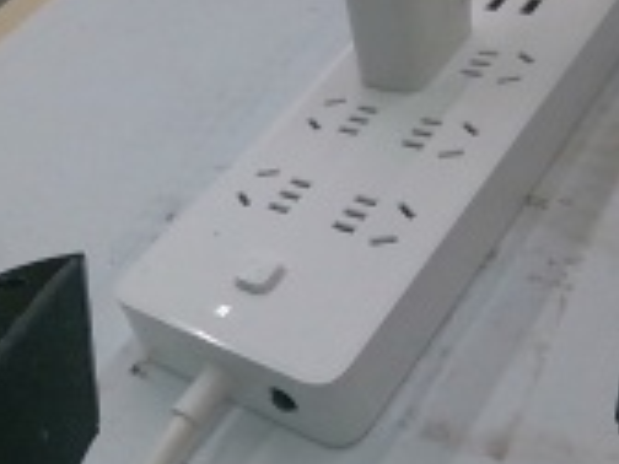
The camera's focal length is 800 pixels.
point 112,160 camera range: 0.356 meters
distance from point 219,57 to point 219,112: 0.049 meters
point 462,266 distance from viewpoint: 0.247 meters
